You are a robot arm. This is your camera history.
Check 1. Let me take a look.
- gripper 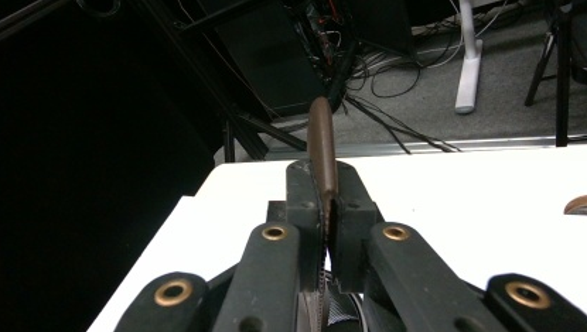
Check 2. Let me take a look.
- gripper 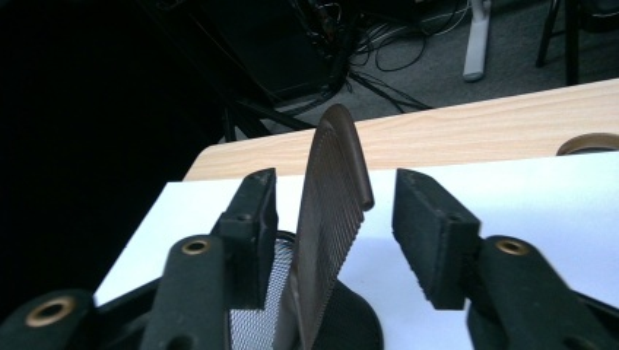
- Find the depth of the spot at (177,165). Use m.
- 1.40 meters.
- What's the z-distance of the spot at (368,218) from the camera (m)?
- 0.29 meters.
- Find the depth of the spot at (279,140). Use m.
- The depth is 0.48 meters.
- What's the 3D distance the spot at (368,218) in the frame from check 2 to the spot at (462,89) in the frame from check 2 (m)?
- I'd say 1.12 meters.
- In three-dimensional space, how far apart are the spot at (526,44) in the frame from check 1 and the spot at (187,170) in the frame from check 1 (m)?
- Around 1.64 meters.
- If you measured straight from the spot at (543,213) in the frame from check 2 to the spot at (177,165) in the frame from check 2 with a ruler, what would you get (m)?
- They're about 1.40 meters apart.
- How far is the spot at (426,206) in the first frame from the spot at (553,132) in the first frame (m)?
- Somewhere around 0.99 meters.
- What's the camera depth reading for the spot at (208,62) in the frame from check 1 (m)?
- 1.35 meters, roughly.
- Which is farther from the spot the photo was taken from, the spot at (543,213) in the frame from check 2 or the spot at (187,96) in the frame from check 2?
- My answer is the spot at (187,96) in the frame from check 2.
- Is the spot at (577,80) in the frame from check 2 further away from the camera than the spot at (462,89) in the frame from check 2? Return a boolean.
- false
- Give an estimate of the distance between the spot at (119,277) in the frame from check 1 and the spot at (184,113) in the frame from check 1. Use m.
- Roughly 0.78 meters in a straight line.
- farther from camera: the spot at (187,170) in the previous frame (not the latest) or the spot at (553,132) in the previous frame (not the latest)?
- Probably the spot at (187,170) in the previous frame (not the latest).
